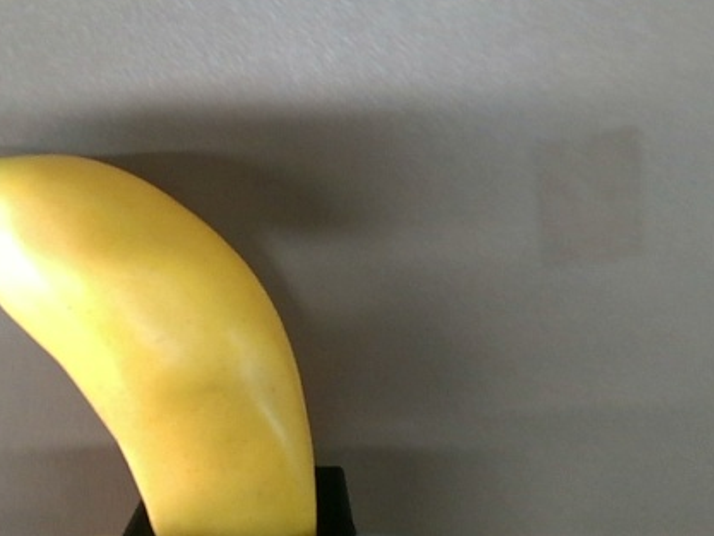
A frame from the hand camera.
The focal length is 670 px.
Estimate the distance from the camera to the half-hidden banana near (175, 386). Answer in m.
~0.114 metres.

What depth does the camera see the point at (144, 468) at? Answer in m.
~0.119 metres.

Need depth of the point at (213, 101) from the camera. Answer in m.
~0.138 metres.

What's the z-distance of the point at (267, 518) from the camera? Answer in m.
~0.122 metres.

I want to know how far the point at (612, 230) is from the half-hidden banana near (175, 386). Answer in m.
~0.101 metres.

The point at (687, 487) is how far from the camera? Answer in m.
~0.172 metres.

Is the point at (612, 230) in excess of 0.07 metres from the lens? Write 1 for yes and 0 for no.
1

